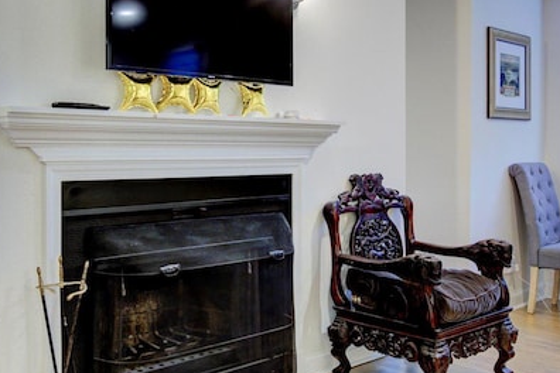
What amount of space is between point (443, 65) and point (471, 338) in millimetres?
2143

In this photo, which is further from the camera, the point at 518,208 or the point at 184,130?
the point at 518,208

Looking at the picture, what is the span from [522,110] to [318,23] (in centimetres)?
224

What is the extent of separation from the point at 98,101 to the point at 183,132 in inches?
13.3

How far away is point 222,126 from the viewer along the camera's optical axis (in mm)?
2589

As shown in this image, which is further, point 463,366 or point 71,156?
point 463,366

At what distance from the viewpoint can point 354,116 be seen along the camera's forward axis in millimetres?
3396

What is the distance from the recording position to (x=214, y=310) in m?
2.63

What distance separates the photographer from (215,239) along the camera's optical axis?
2598 millimetres

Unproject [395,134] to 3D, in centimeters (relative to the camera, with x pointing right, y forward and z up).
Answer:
(64, 363, 29)

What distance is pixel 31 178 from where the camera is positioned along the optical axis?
85.3 inches

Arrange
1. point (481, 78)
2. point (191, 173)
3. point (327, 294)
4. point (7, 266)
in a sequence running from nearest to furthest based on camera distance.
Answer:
1. point (7, 266)
2. point (191, 173)
3. point (327, 294)
4. point (481, 78)

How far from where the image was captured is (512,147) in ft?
15.5

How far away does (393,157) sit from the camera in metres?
3.63

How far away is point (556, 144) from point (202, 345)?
3602 mm

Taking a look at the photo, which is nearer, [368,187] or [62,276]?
[62,276]

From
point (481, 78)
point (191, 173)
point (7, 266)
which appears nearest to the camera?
point (7, 266)

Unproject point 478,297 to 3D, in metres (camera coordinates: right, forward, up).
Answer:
(0.89, 2.92, -0.50)

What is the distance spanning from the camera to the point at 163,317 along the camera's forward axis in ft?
8.11

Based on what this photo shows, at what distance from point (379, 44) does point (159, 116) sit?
64.1 inches

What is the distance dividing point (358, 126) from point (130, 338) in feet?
5.54

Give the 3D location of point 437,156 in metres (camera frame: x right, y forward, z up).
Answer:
(1.07, 4.44, 0.20)

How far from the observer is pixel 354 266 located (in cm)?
302
